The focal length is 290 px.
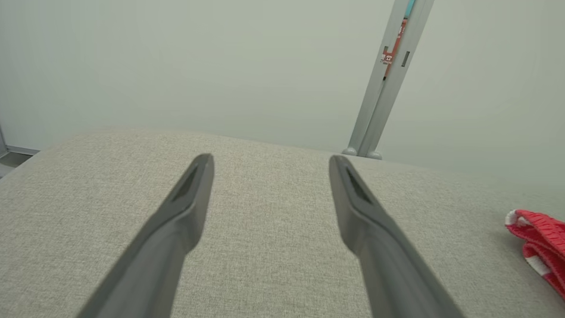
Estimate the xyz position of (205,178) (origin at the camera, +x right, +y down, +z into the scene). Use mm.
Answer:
(-25, 6, 93)

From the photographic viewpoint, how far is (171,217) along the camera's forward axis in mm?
75

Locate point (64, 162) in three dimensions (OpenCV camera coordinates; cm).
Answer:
(-26.5, 0.4, 33.1)

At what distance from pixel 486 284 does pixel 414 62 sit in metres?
0.538

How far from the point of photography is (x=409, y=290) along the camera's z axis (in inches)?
2.51

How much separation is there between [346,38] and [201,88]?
0.360 meters

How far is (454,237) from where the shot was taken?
0.320 metres

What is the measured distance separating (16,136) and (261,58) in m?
0.755

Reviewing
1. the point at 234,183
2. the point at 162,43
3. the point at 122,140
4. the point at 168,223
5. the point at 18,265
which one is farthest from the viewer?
the point at 162,43

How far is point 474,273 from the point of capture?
280 millimetres

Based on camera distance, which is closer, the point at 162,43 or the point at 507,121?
the point at 162,43

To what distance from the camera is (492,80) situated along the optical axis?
0.693m

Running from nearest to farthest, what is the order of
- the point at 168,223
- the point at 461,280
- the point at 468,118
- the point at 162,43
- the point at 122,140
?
the point at 168,223 < the point at 461,280 < the point at 122,140 < the point at 162,43 < the point at 468,118

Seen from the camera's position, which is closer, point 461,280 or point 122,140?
point 461,280

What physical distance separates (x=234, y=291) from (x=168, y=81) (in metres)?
0.609

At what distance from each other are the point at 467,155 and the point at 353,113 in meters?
0.333

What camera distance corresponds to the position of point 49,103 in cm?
72.1

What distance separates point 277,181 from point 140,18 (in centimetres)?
54.1

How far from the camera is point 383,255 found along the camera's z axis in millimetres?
72

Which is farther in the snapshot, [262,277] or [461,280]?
[461,280]

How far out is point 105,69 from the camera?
678mm

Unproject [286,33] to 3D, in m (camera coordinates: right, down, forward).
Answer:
(0.008, -0.282, 0.641)

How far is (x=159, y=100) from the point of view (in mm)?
718
